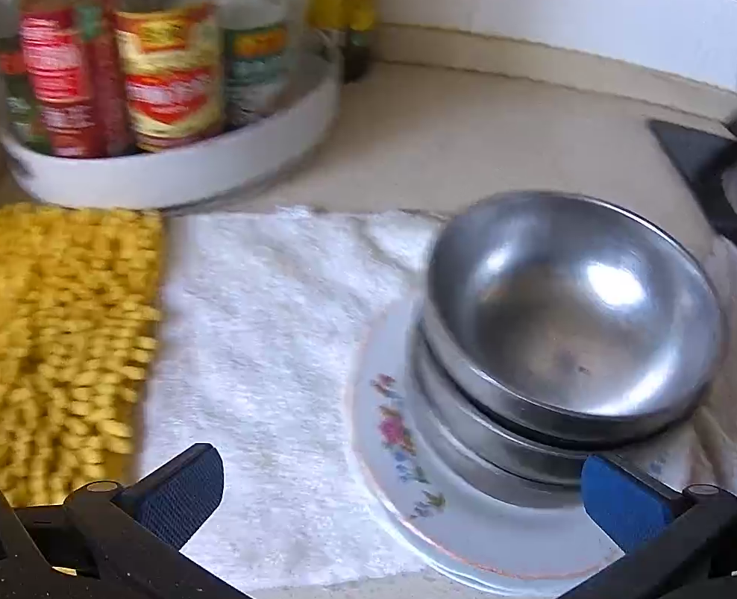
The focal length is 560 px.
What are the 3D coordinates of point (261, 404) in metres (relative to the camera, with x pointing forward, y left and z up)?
(0.295, 0.057, -0.055)

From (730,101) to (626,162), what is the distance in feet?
0.886

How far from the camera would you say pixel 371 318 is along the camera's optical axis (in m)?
0.333

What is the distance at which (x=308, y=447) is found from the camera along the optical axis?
278mm

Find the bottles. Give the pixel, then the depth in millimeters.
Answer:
(124, 30), 314 millimeters

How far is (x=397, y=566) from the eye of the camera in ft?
0.792

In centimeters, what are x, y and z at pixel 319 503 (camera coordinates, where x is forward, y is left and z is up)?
(25.9, 2.4, -9.7)

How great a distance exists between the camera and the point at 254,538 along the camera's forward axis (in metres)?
0.245

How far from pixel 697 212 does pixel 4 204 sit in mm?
623

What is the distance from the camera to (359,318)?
1.095 feet

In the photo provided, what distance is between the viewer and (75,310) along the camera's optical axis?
12.62 inches

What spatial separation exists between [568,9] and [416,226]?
378mm

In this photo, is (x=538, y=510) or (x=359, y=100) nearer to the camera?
(x=538, y=510)

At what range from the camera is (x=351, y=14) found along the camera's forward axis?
50.9 centimetres

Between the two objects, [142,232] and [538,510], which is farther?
[142,232]

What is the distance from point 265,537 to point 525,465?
126mm

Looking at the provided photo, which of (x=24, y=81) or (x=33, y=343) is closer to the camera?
(x=33, y=343)

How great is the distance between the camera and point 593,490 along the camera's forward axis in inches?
4.93
